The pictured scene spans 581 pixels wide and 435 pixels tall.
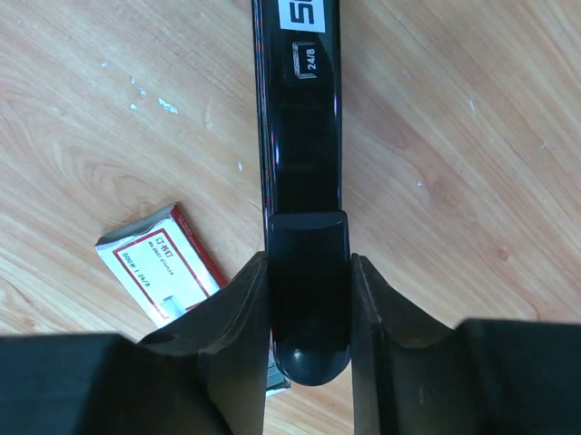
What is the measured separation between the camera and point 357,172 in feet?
0.575

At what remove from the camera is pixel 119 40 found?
149 mm

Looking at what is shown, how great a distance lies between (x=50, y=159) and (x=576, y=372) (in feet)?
0.623

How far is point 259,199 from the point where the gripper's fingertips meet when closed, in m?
0.042

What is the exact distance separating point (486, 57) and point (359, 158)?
6.6 cm

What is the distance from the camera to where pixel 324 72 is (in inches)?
4.92

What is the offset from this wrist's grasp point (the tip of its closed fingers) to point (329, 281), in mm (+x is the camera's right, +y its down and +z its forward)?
(12, 4, -19)

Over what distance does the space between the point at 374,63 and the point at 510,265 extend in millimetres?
129

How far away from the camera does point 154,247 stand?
176 mm

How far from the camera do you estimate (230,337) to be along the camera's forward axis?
0.079m

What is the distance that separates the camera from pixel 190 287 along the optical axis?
18.5 cm

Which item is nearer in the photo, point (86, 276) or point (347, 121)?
point (347, 121)

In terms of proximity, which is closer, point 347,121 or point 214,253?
point 347,121

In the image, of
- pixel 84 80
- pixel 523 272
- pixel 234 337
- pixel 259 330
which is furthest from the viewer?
pixel 523 272

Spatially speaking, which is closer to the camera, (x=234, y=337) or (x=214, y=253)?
(x=234, y=337)

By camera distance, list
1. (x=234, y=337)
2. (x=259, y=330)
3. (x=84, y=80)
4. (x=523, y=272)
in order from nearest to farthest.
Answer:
(x=234, y=337)
(x=259, y=330)
(x=84, y=80)
(x=523, y=272)

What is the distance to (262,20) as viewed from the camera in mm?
122

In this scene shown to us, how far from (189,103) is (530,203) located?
0.166 metres

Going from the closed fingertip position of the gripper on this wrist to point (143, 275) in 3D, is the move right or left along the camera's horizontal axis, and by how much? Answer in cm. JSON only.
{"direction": "left", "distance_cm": 6.8}

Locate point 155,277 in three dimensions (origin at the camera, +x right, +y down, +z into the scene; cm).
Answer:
(-6.2, 2.8, 18.2)

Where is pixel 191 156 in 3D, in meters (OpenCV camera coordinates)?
(-0.042, -0.026, 0.170)

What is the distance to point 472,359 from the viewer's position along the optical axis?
4.0 cm

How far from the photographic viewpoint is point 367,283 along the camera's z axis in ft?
0.352

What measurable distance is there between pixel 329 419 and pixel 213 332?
0.667ft

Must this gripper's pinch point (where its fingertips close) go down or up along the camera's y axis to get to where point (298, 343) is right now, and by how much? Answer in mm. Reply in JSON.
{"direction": "down", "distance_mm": 26}

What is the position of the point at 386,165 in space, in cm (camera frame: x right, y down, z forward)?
(4.3, -2.4, 17.4)

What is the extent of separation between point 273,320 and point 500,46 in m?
0.141
